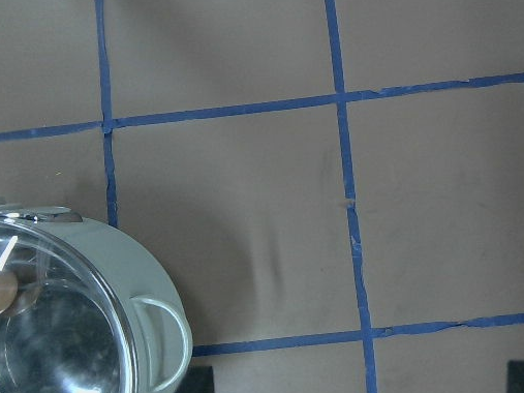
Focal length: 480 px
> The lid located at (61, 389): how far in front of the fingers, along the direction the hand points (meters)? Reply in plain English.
Along the tool axis, the lid located at (61, 389) sits beyond the tool tip by 0.261 meters.
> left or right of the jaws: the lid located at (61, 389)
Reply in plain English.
For alignment with the lid located at (61, 389), the direction of travel is left.
